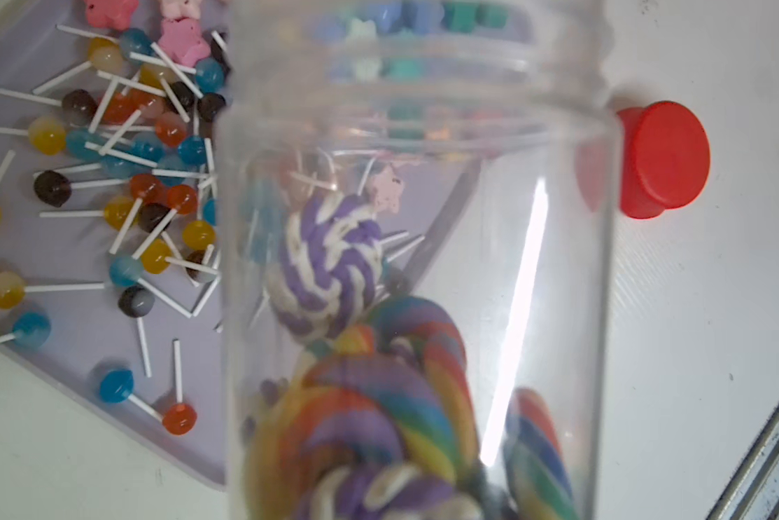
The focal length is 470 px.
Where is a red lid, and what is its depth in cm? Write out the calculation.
Pixel: (667, 153)
Opposite edges: (663, 101), (665, 209)
Span in pixels = sqrt((665 - 663)**2 + (209 - 101)**2) = 108 px
Physical span ~ 6.5 cm
Depth = focal length * physical span / span in pixels = 470 * 6.5 / 108 = 28.3 cm
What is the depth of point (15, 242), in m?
0.216
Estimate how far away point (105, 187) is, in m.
0.227
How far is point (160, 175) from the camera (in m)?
0.227
